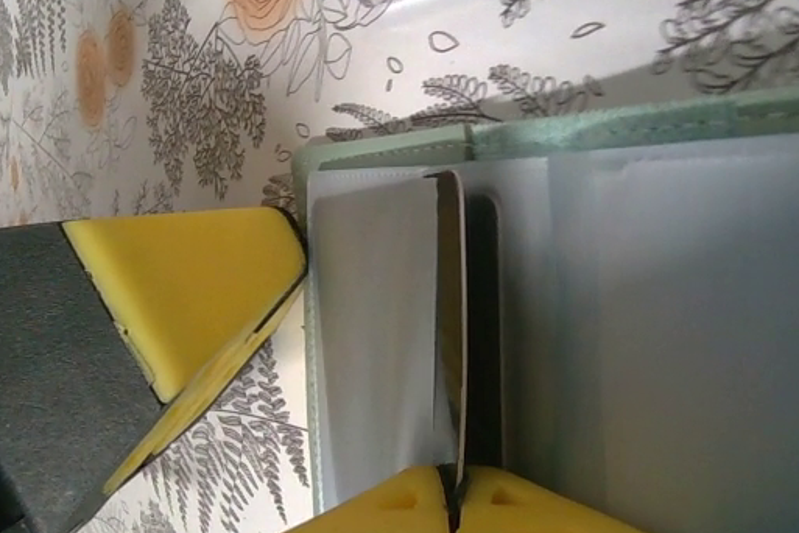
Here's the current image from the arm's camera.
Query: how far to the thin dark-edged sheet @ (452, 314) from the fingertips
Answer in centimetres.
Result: 2.8 centimetres
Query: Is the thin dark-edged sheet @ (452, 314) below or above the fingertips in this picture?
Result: above
